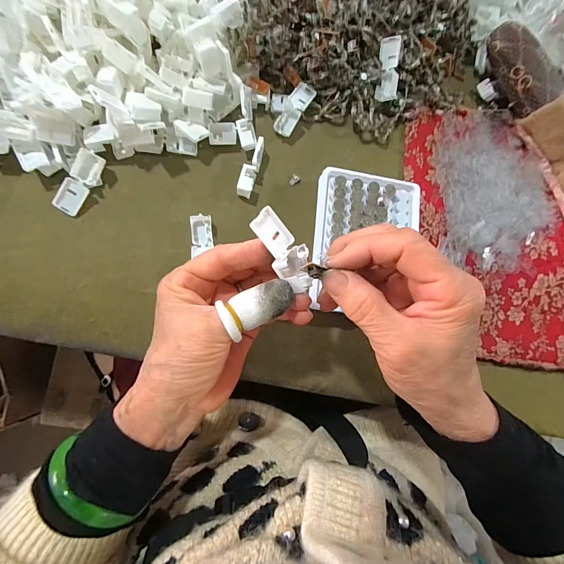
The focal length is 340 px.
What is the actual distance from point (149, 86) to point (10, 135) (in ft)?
0.383

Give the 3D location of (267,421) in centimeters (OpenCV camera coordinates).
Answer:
(-1.5, 14.3, 34.5)

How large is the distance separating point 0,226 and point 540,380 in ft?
1.722

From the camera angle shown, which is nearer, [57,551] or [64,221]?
[57,551]

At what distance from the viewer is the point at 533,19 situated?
0.386 m

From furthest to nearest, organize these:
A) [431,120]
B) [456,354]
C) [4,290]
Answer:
[431,120]
[4,290]
[456,354]

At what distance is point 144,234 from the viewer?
0.297m

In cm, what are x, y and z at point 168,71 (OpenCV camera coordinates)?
(-9.7, -18.0, 28.7)

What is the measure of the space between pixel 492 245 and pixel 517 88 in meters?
0.171

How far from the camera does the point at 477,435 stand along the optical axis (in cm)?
19.6

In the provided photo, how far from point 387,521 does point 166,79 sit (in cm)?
37.0

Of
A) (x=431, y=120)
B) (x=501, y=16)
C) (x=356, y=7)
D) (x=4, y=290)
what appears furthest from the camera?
(x=501, y=16)

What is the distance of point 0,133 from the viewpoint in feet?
0.868

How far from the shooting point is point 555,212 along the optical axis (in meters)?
0.356

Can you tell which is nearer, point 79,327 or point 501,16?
point 79,327

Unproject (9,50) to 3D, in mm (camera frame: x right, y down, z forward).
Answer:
(-217, -184, 268)

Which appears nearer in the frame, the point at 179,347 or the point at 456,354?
the point at 456,354

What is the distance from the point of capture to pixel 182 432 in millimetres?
223

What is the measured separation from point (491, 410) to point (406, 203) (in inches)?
7.59

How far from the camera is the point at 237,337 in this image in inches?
7.86

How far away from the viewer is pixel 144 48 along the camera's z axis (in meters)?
0.288

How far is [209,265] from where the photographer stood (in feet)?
0.702

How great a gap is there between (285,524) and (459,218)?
0.310m
